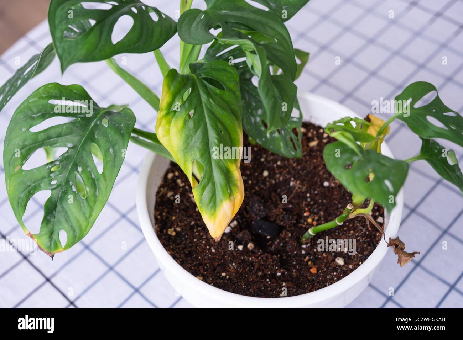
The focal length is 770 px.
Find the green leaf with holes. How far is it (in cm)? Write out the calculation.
Pixel: (206, 137)
Endpoints: (196, 64), (220, 237)
Size in the image = sqrt((220 - 196)**2 + (237 - 64)**2) = 175 px
True size ~ 11.7 cm
Depth = focal length * true size / size in the image = 770 * 11.7 / 175 = 51.5 cm
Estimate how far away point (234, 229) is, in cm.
64.3
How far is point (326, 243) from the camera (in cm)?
62.2
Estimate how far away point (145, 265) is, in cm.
69.4
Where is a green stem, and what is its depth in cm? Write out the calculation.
Pixel: (135, 84)
Endpoints: (106, 59), (159, 105)
Size in the image = sqrt((159 - 106)**2 + (105 - 59)**2) = 70 px
True size ~ 5.5 cm
Depth = focal length * true size / size in the image = 770 * 5.5 / 70 = 60.5 cm
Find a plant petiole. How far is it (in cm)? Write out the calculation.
Pixel: (328, 224)
Endpoints: (300, 240), (353, 207)
Size in the image = sqrt((353 - 300)**2 + (240 - 207)**2) = 62 px
True size ~ 4.7 cm
Depth = focal length * true size / size in the image = 770 * 4.7 / 62 = 58.4 cm
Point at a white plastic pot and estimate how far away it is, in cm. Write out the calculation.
Pixel: (225, 298)
Endpoints: (147, 241), (398, 228)
Size in the image = sqrt((398 - 147)**2 + (241 - 228)**2) = 251 px
True size ~ 19.1 cm
Depth = focal length * true size / size in the image = 770 * 19.1 / 251 = 58.6 cm
